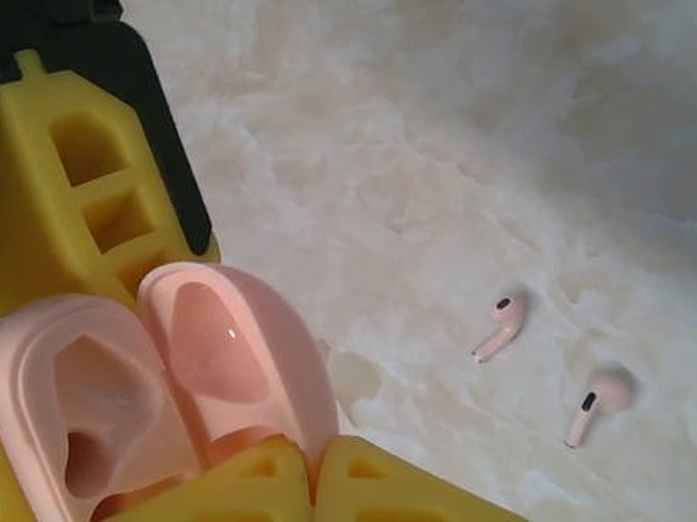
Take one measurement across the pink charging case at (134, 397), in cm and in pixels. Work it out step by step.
Physical size ≈ 4.1 cm
Opposite edges: (2, 441), (312, 339)
Size in pixels = √((312 − 2)² + (441 − 339)²) = 326 px
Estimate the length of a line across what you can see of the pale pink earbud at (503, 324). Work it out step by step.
Physical size ≈ 3.1 cm
Opposite edges: (486, 360), (517, 296)
Size in pixels = √((517 − 486)² + (360 − 296)²) = 71 px
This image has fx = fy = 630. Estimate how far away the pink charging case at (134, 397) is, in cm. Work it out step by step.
Distance = focal length × physical size ÷ size in pixels = 630 × 4.1 ÷ 326 = 7.9 cm
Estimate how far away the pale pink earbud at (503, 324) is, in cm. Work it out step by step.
Distance = focal length × physical size ÷ size in pixels = 630 × 3.1 ÷ 71 = 27.5 cm
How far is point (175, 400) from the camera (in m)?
0.091
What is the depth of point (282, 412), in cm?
8.3
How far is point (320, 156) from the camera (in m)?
0.343
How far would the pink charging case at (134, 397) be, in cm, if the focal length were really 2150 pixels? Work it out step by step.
Distance = focal length × physical size ÷ size in pixels = 2150 × 4.1 ÷ 326 = 27.0 cm
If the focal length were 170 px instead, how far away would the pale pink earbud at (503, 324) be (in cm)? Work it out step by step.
Distance = focal length × physical size ÷ size in pixels = 170 × 3.1 ÷ 71 = 7.4 cm
